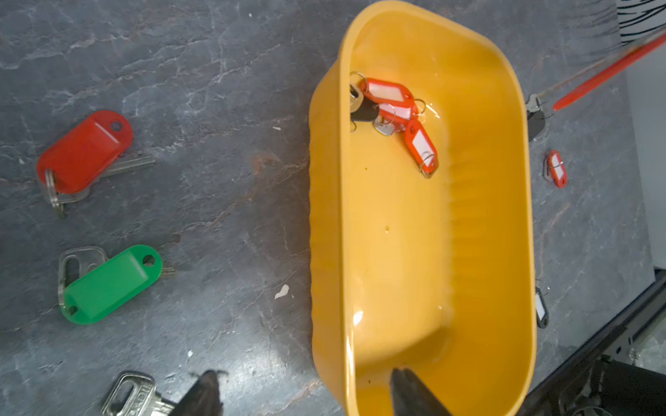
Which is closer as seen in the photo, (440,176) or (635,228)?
(440,176)

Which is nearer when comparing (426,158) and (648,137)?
(426,158)

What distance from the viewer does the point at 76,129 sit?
0.138m

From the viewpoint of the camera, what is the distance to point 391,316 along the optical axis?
236 mm

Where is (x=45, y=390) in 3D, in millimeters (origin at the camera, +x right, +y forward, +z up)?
(-140, 126, -83)

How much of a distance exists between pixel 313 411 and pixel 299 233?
4.59 inches

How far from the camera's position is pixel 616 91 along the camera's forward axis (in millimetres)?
498

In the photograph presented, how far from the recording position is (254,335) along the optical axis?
181 millimetres

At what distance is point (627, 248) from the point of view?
1.595 feet

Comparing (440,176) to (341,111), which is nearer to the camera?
(341,111)

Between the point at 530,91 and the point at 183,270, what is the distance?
1.370 ft

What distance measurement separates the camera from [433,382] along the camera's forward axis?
0.233m

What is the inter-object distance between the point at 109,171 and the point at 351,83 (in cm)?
16.7

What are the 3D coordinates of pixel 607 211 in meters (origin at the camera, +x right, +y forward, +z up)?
(0.392, 0.458, -0.006)

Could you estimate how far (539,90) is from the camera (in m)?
0.382

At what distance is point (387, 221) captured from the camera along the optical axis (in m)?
0.240

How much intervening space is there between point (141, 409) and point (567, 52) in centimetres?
57.8
